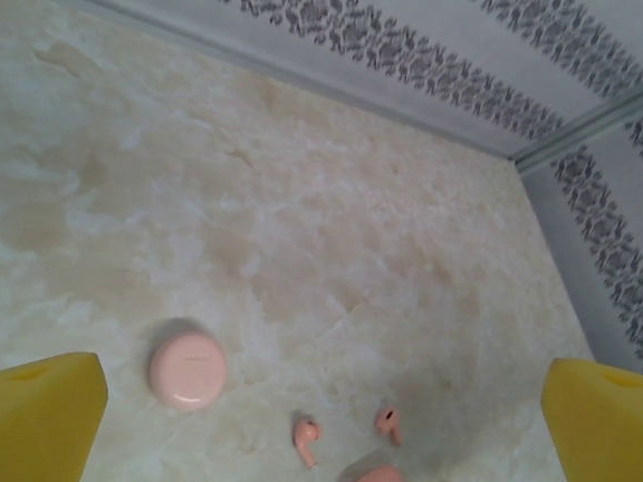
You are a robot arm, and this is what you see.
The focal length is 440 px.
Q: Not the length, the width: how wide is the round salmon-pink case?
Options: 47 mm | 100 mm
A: 47 mm
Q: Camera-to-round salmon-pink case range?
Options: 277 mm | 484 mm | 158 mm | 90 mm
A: 277 mm
